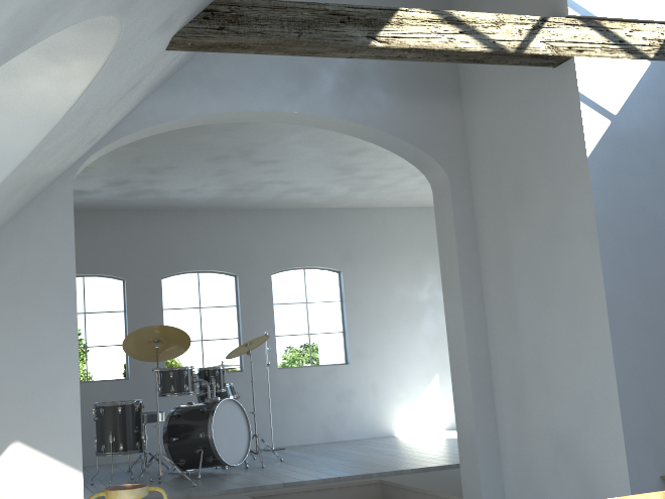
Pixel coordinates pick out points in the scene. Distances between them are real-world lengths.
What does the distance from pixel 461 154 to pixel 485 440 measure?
1.96 metres

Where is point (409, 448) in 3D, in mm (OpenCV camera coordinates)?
(816, 2115, 9668)

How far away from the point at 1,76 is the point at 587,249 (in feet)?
10.9

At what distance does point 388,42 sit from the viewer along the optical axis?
4.83 m

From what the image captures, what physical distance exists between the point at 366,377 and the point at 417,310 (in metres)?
1.14

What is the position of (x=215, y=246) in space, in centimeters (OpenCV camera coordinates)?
(-145, -4, 1094)

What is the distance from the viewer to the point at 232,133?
24.9 ft

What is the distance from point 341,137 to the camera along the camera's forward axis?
8046mm

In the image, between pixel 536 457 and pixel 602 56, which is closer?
pixel 602 56

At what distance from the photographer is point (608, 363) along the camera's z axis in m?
5.06

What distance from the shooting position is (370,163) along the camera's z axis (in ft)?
30.2

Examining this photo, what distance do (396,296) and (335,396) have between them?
1.54 meters

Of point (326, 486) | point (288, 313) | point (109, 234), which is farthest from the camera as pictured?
point (288, 313)

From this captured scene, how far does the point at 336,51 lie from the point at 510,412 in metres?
2.69

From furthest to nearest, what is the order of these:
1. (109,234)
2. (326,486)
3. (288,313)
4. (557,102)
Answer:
(288,313) → (109,234) → (326,486) → (557,102)

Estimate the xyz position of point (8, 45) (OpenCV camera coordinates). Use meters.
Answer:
(-0.87, -0.55, 2.35)

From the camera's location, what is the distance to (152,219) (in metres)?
10.7

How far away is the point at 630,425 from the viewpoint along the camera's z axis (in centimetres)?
499

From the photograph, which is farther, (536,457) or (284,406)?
(284,406)

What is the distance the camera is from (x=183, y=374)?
8244 millimetres

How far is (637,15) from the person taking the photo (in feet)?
17.9

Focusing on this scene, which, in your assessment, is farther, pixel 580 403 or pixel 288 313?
pixel 288 313

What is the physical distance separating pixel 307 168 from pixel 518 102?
3715 mm
